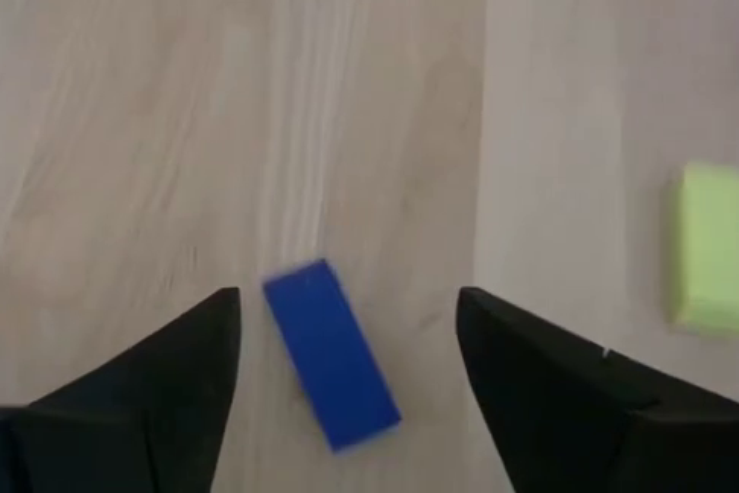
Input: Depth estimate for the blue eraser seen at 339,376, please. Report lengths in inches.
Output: 5.2
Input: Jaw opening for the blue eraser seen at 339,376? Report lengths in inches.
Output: 0.8
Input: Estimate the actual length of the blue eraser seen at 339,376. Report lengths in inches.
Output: 1.9
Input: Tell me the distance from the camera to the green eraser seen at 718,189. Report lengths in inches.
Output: 6.1
